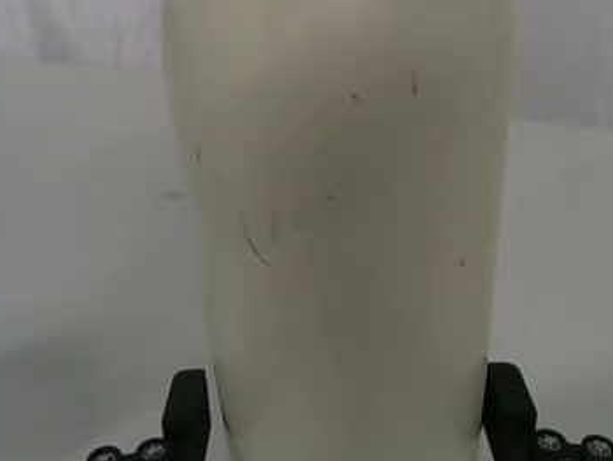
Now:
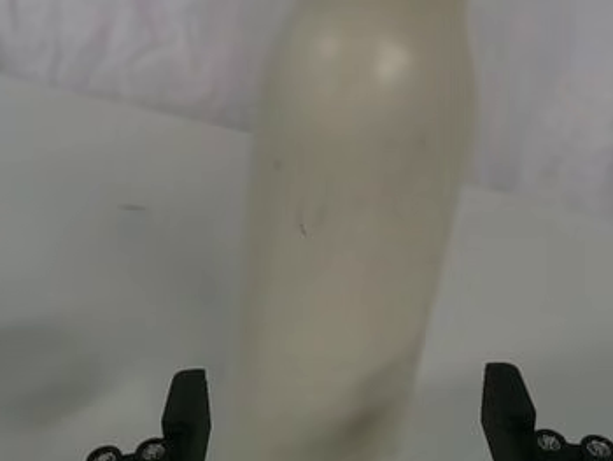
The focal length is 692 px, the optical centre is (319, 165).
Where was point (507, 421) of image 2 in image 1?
on the gripper
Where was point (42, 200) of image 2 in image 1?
[84, 195]
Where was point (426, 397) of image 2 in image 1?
hidden
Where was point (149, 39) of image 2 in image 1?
hidden
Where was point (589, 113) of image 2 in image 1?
out of view
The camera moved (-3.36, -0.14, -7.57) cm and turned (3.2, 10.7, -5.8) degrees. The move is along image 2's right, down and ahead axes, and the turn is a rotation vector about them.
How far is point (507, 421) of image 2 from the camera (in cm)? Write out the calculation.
Match in image 1: it moves with the camera, so can't triangulate
Depth ≈ 15.3 cm
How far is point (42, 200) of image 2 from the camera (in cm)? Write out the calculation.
Match in image 1: (84, 195)
Lens distortion: small
With the camera's turn undone = (84, 195) rotated by (-3.2, -10.7, 5.8) degrees = (-77, 205)
Shift in x = -77 - 42 = -119 px
Pixels from centre = -77 - 319 = -396 px
Depth = (focal length × move right - pixels from centre × move ahead) / shift = (692 × (-3.36) - (-396) × (-7.57)) / (-119) = (-2325.12 - 2997.72) / (-119) = -5322.84 / (-119) = 44.7 cm
